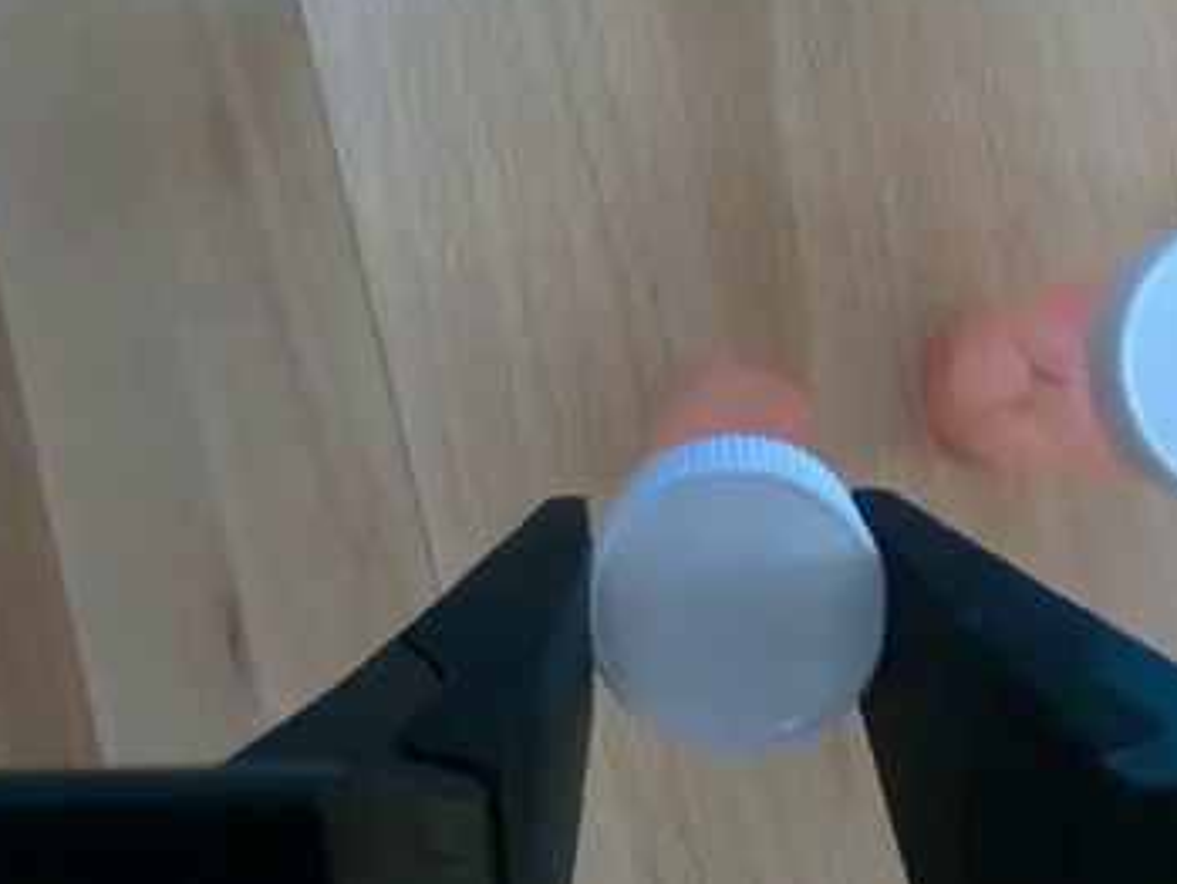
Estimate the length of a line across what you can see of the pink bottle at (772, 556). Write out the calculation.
Physical size ≈ 2.4 cm
Opposite edges: (591, 556), (878, 556)
Apparent size = 878 - 591 = 287 px
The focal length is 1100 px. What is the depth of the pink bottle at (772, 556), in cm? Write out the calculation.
Distance = focal length · physical size / apparent size = 1100 · 2.4 / 287 = 9.2 cm
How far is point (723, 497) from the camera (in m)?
0.092
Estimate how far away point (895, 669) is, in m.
0.087
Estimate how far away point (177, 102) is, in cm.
29.9
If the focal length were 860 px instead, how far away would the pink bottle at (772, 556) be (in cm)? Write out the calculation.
Distance = focal length · physical size / apparent size = 860 · 2.4 / 287 = 7.2 cm
